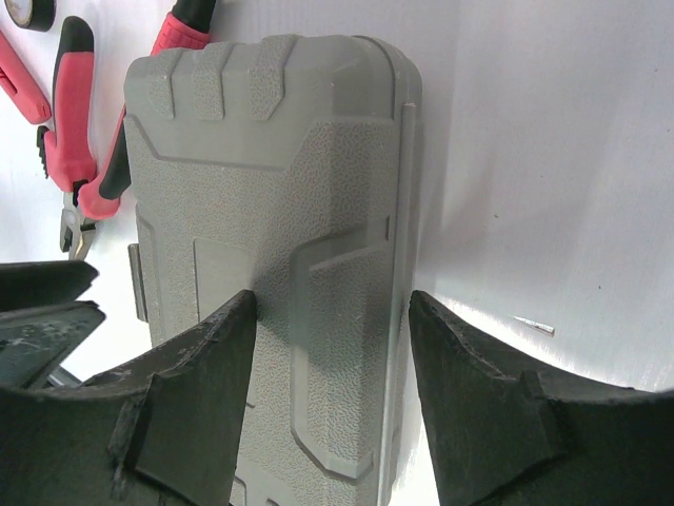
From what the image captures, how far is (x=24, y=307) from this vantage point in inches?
7.66

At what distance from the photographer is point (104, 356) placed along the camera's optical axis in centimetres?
32.4

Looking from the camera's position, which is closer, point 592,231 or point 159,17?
point 592,231

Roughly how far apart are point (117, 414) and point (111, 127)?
0.240 m

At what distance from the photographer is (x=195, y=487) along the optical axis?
0.082 m

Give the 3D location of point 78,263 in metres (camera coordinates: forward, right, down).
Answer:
(0.206, -0.132, 0.005)

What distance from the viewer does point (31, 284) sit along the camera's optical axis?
0.193m

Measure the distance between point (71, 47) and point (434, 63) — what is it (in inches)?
8.26

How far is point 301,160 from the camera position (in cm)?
11.5

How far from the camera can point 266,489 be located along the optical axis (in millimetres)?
166

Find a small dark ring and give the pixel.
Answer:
(26, 11)

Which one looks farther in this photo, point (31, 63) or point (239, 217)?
point (31, 63)

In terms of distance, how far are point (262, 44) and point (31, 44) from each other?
24.7cm

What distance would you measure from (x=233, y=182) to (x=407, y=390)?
110mm

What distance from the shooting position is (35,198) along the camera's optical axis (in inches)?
12.65

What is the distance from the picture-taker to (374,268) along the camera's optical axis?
0.402 feet

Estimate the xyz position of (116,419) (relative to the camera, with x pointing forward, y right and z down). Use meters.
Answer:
(0.051, -0.028, 0.021)

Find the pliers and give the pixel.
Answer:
(79,137)

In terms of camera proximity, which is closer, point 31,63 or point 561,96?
point 561,96
